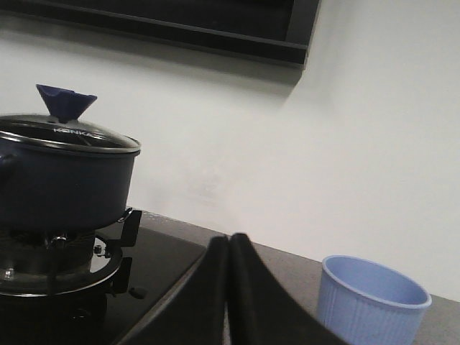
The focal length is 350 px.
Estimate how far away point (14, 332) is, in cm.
28.2
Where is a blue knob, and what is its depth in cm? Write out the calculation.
Location: (65, 102)
Edge pixels: (59, 122), (67, 89)
Apparent span = √((67 − 59)² + (122 − 89)²) = 34 px
Actual span ≈ 3.8 cm
Depth = focal length × actual span / apparent span = 350 × 3.8 / 34 = 39.1 cm
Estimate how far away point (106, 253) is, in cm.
43.0
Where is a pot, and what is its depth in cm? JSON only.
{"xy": [61, 180], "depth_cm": 32.5}
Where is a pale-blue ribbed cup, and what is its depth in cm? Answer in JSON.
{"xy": [370, 301], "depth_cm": 24.7}
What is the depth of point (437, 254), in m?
0.564
